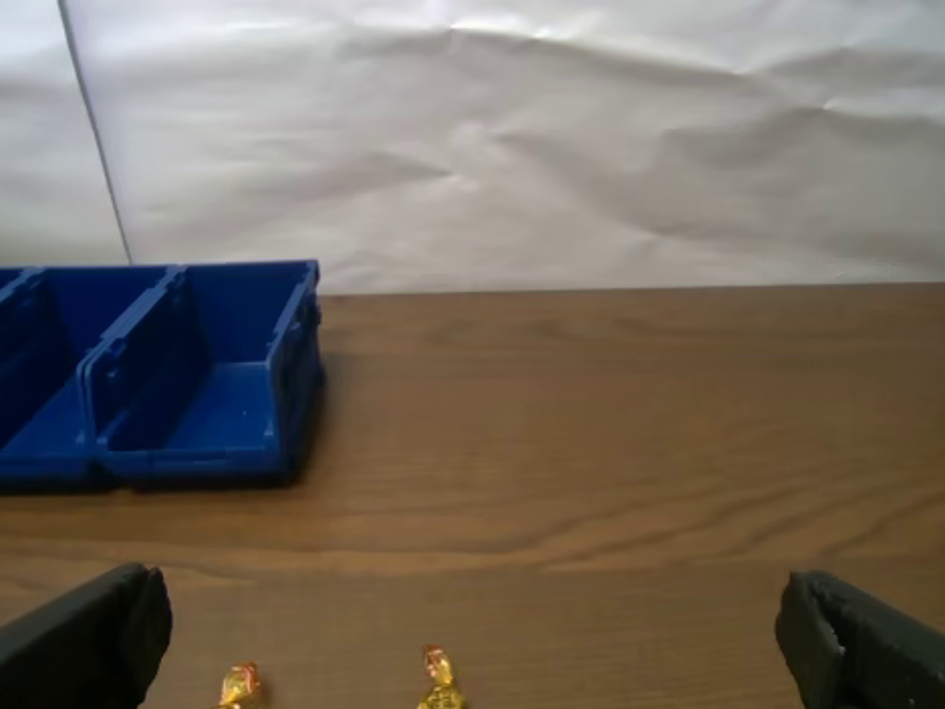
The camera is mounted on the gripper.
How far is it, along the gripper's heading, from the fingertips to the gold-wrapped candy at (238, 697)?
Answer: About 9.1 centimetres.
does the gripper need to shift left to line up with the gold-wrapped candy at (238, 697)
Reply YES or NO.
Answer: YES.
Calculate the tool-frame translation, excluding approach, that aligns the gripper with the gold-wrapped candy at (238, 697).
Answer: 9.7 centimetres left; 16.3 centimetres down.
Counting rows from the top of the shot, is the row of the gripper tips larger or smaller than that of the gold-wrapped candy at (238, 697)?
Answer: Smaller.
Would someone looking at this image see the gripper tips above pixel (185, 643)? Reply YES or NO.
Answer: YES.
